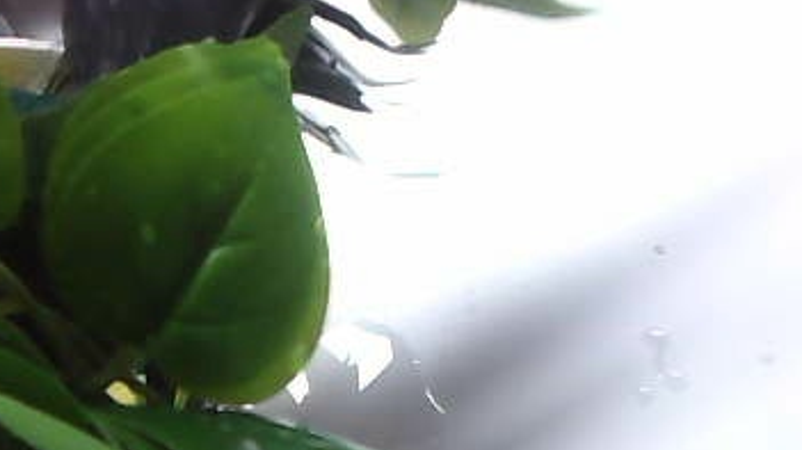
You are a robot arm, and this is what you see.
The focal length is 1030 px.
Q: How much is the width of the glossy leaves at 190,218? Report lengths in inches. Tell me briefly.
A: From the image, the width of the glossy leaves at 190,218 is estimated at 1.6 in.
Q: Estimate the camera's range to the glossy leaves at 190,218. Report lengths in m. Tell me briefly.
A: From the lens, the glossy leaves at 190,218 is about 0.150 m away.
